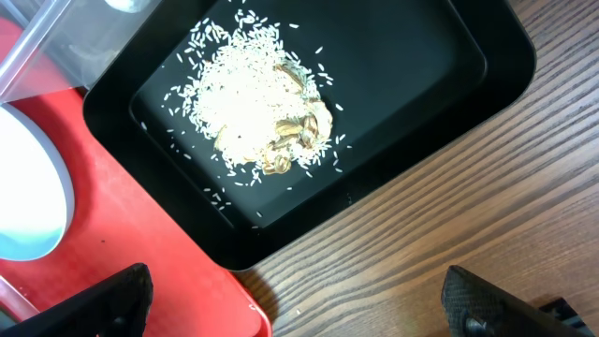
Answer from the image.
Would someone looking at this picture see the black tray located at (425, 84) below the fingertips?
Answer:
No
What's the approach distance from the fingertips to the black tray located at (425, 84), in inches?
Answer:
Approximately 6.1 inches
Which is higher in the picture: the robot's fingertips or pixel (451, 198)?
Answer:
Pixel (451, 198)
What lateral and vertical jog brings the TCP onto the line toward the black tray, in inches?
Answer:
Right 3.7 inches, up 1.4 inches
